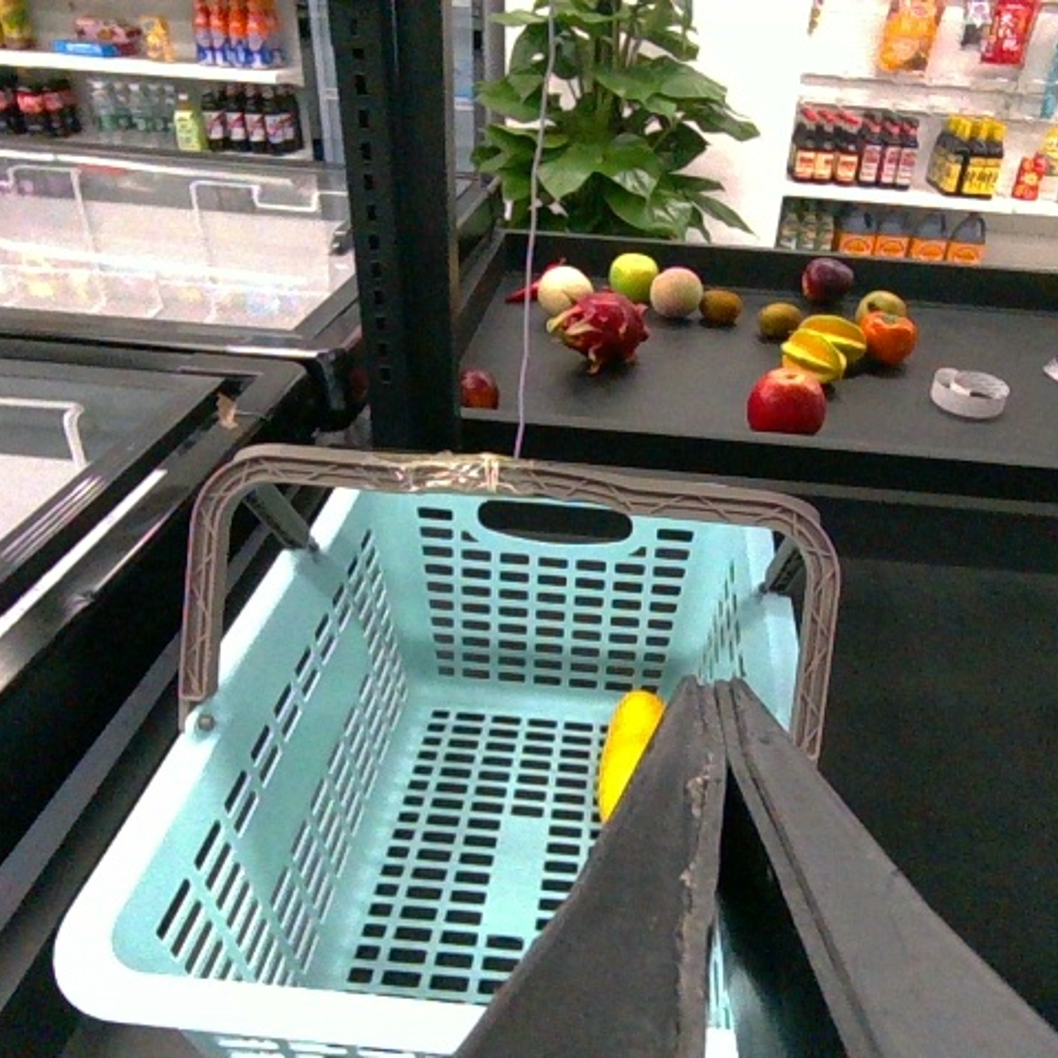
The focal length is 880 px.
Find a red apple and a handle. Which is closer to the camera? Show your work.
Red apple: pixel (783, 402), depth ≈ 108.7 cm
Handle: pixel (263, 463), depth ≈ 38.7 cm
Depths: 38.7 < 108.7
Closer to the camera: handle
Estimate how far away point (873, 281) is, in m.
1.55
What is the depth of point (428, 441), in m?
0.91
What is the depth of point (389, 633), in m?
0.63
